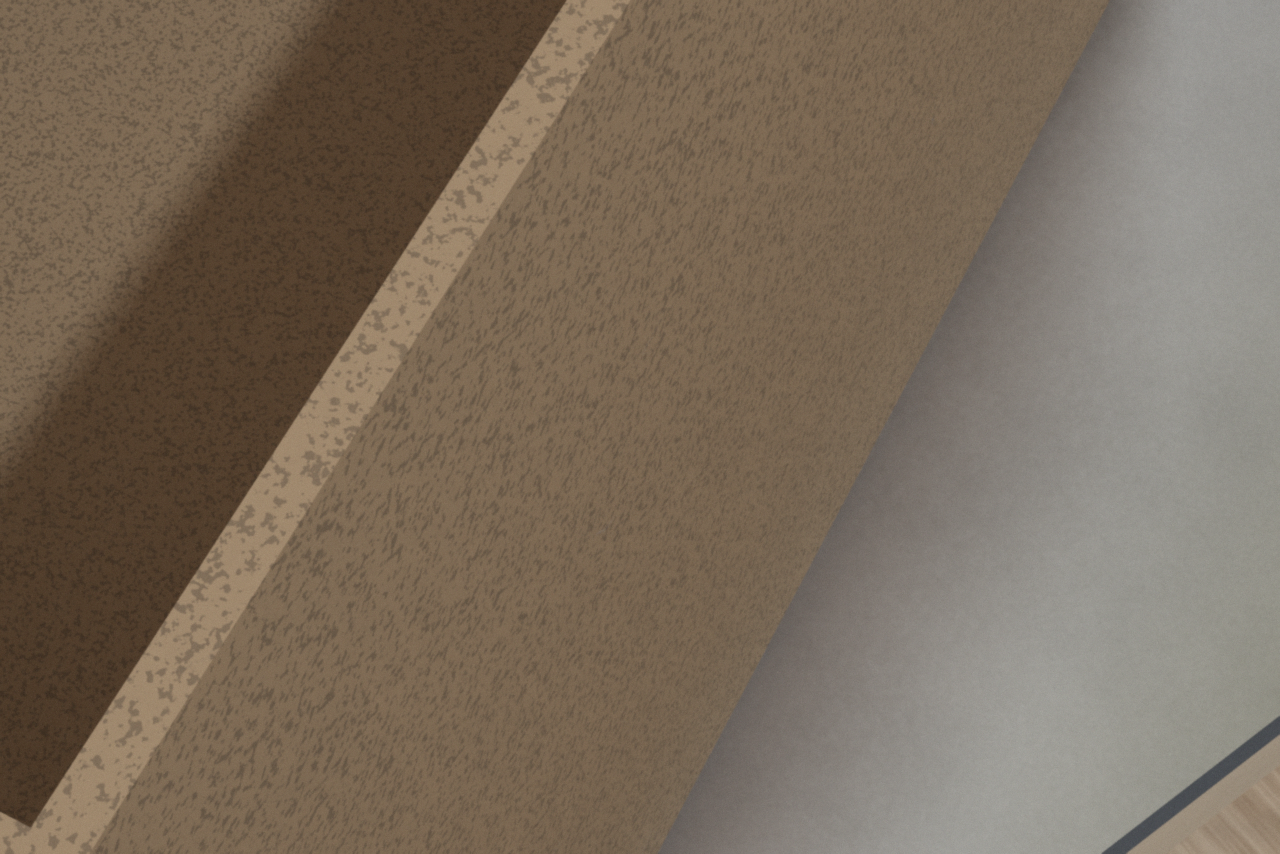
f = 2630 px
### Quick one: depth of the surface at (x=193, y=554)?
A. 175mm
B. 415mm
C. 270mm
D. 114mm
B. 415mm

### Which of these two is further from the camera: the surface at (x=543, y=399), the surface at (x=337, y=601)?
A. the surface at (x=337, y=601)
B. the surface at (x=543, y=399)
B. the surface at (x=543, y=399)

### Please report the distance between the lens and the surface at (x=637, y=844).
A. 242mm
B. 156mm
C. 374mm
C. 374mm

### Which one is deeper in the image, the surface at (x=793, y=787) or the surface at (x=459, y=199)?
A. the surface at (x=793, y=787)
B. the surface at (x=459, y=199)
A. the surface at (x=793, y=787)

